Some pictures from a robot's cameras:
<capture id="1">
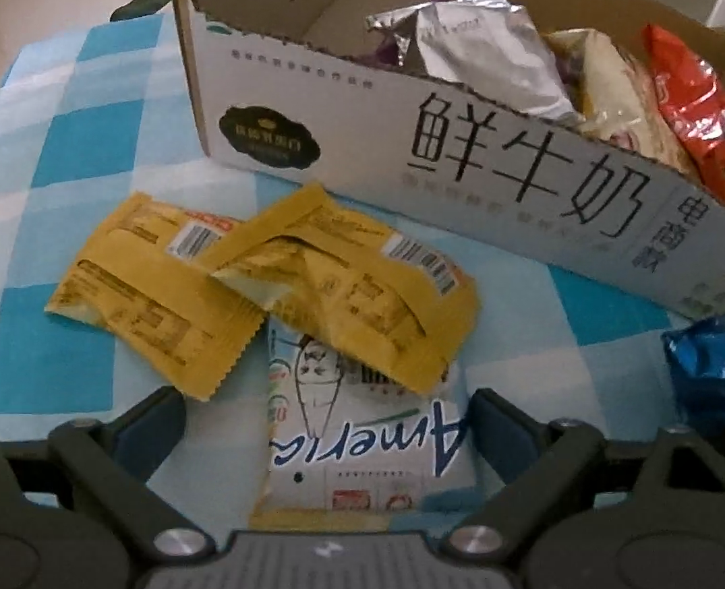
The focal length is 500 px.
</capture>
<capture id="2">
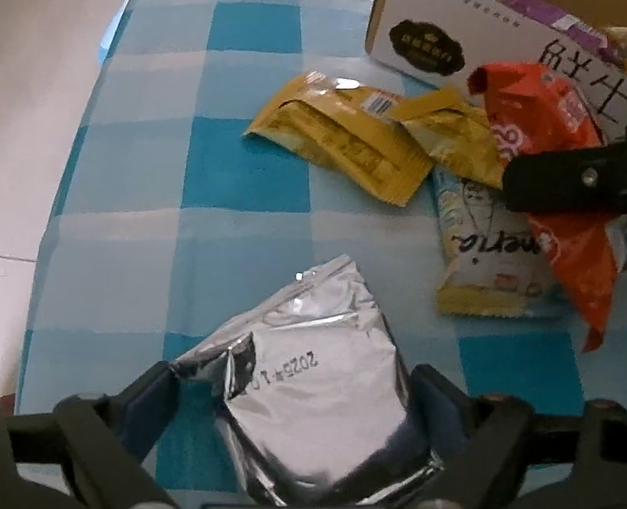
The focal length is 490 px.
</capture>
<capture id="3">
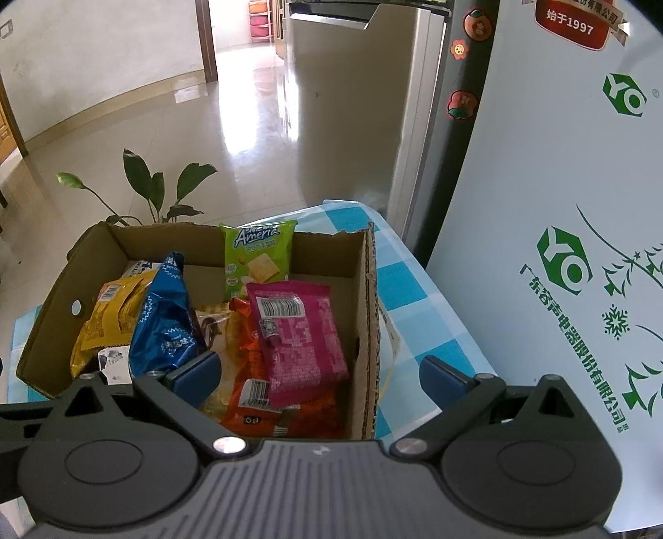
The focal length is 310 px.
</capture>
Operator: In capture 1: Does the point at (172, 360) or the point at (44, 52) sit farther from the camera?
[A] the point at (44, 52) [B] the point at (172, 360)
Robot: A
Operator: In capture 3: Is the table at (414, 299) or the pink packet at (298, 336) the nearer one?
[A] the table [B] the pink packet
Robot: B
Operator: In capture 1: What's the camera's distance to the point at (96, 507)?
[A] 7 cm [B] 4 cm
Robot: A
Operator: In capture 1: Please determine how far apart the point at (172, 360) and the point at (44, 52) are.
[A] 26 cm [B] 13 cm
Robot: A
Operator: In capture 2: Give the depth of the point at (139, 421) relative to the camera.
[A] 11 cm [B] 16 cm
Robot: A
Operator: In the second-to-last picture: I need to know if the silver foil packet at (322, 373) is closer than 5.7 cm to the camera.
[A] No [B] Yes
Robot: A
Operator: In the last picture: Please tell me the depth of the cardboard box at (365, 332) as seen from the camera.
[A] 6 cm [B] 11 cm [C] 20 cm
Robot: C
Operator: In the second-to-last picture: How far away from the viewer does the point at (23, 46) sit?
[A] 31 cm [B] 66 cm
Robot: B
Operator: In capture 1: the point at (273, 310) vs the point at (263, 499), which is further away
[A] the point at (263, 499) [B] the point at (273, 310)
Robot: B
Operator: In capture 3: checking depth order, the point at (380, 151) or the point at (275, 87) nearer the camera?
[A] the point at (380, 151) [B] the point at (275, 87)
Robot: A
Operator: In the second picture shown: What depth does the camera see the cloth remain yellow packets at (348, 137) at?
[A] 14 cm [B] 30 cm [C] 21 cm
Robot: C
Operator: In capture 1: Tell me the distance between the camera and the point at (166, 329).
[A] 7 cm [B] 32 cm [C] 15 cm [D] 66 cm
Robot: C
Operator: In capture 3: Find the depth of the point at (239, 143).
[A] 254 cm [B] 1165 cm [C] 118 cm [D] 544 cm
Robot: C
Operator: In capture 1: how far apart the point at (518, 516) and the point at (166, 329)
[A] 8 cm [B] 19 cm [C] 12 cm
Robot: C
